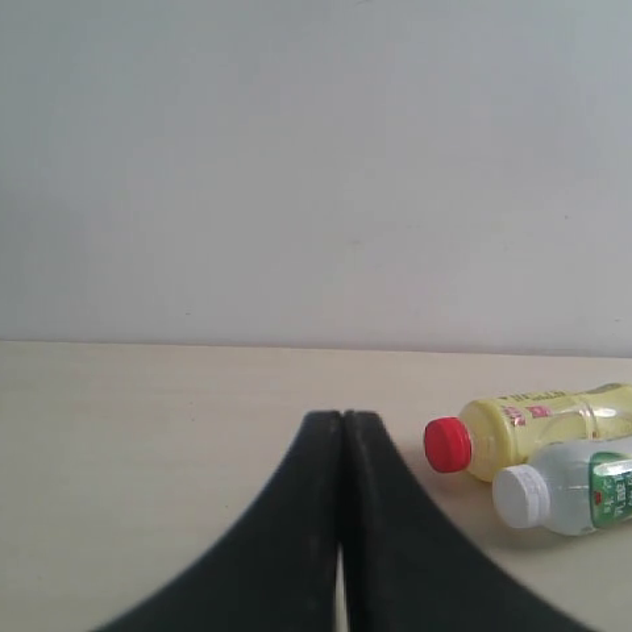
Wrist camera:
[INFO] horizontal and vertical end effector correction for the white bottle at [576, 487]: right: 0.155 m, down: 0.207 m
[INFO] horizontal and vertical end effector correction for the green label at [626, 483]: right: 0.193 m, down: 0.211 m
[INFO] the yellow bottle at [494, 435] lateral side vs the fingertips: right
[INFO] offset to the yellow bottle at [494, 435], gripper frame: right: 0.114 m, down: 0.204 m, forward: 0.318 m
